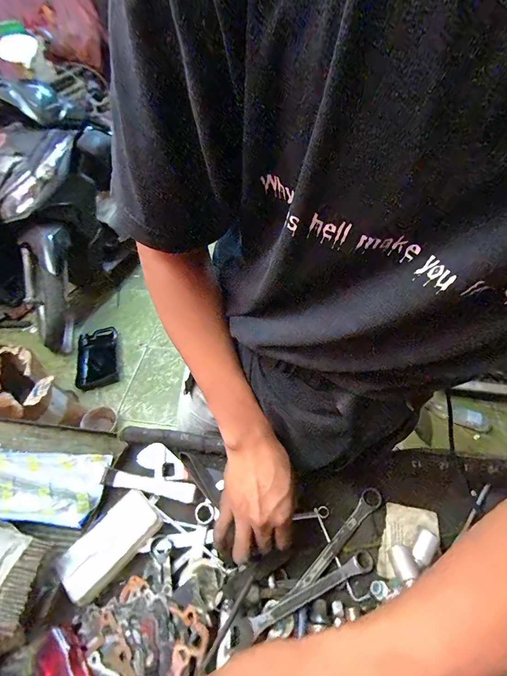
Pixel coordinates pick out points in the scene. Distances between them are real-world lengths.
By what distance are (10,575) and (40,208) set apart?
136.4 centimetres

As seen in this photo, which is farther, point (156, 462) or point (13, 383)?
point (13, 383)

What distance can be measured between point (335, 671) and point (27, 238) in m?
1.66

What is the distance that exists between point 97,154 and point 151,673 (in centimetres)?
186.4

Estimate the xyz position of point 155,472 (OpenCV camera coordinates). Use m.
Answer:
(-0.148, 0.204, 0.496)

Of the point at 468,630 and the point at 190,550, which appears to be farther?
the point at 190,550

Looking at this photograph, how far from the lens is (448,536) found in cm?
42.9

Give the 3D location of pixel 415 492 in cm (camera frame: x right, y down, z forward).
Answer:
(22.7, 21.8, 46.1)

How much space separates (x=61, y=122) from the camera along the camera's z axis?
4.523 ft

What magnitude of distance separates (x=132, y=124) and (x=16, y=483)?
1.700 feet

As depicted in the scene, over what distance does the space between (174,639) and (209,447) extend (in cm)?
21.7

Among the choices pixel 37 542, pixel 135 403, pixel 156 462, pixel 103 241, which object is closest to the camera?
pixel 37 542

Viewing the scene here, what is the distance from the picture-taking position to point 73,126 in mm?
1438

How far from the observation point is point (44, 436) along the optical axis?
55.8 centimetres

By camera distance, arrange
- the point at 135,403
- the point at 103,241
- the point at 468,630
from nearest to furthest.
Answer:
1. the point at 468,630
2. the point at 135,403
3. the point at 103,241

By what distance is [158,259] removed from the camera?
0.32 metres

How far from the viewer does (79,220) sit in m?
1.51

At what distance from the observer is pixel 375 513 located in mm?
450

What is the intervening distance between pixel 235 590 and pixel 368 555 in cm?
17.3

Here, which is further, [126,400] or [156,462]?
[126,400]

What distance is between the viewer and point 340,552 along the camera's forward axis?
0.43 m

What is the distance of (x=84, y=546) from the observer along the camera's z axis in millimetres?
417

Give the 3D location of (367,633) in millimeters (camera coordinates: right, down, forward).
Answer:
(81, 210, 233)
